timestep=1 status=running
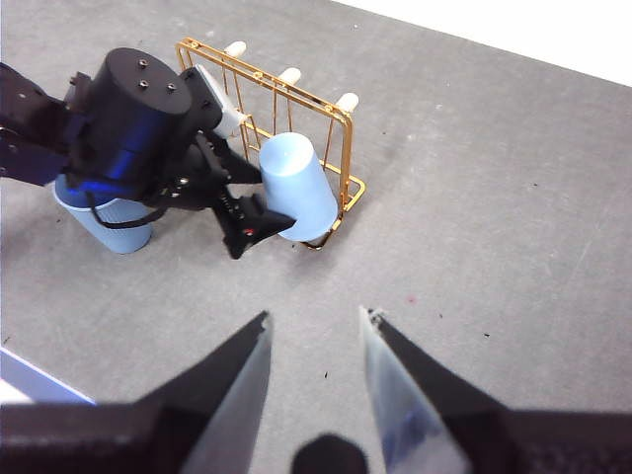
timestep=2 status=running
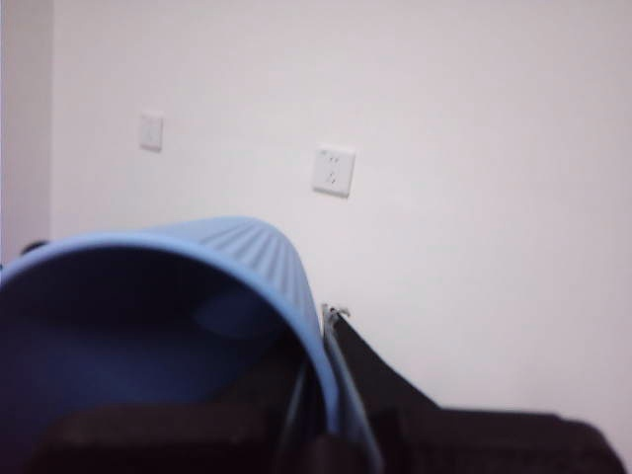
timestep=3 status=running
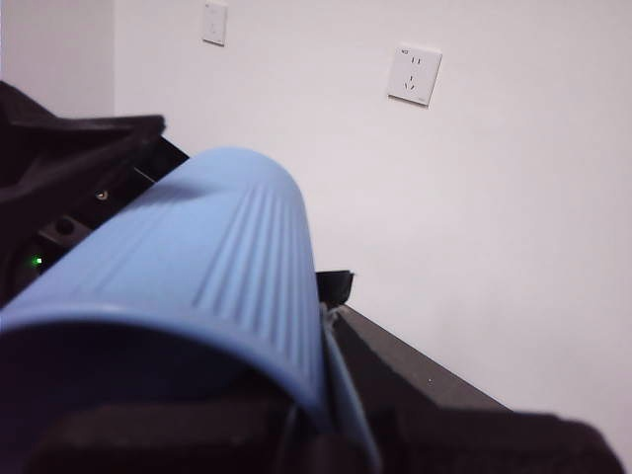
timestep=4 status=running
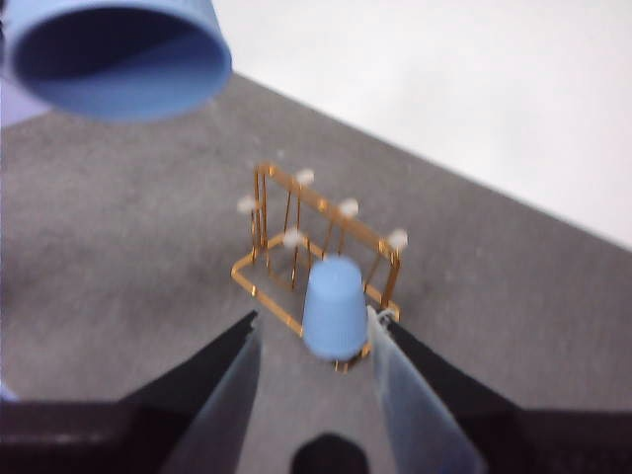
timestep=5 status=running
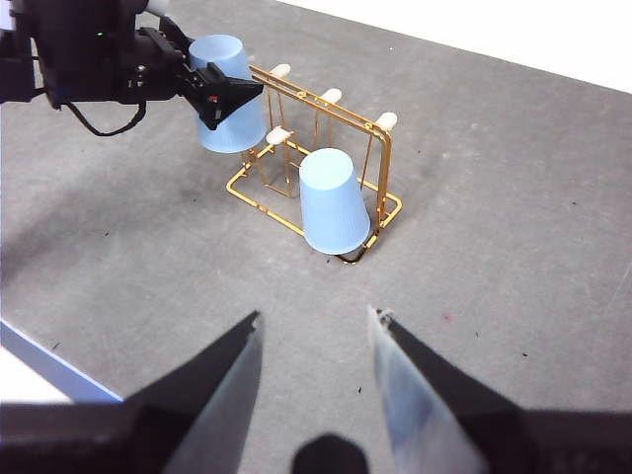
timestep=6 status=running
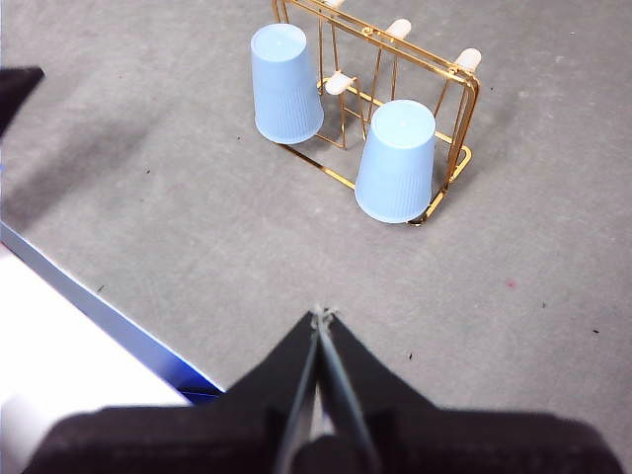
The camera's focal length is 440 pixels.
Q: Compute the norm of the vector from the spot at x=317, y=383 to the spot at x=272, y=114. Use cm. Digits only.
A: 39.9
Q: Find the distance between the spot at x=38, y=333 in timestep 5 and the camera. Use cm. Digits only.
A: 51.4
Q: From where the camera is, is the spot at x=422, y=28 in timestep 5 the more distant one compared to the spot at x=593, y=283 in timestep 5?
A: Yes
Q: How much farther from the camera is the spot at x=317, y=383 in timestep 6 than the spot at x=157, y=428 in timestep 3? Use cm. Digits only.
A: 6.7
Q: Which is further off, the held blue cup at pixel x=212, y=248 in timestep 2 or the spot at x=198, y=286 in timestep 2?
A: spot at x=198, y=286 in timestep 2
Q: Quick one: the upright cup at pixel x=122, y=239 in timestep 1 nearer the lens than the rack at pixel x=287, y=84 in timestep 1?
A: No
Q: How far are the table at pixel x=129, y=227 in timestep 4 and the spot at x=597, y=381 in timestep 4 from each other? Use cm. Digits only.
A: 69.0
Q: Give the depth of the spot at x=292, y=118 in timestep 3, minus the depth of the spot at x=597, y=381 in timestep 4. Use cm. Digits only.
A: 33.0
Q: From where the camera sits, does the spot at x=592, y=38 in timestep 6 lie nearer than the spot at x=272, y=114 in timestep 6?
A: No
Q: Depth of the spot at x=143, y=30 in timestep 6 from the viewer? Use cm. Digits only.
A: 66.9
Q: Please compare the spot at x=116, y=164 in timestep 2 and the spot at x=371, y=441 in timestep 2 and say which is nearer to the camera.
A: spot at x=371, y=441 in timestep 2
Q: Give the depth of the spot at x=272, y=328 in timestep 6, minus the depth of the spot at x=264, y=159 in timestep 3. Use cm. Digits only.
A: 29.5
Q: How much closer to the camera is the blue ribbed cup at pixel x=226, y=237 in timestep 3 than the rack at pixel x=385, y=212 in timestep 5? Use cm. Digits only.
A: 49.3
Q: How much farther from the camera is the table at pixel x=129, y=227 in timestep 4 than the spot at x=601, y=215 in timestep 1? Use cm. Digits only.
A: 10.0
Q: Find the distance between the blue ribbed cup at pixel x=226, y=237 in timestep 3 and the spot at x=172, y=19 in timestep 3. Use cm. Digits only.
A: 109.7
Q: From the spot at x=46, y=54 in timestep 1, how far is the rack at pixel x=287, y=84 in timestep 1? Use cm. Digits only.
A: 53.7
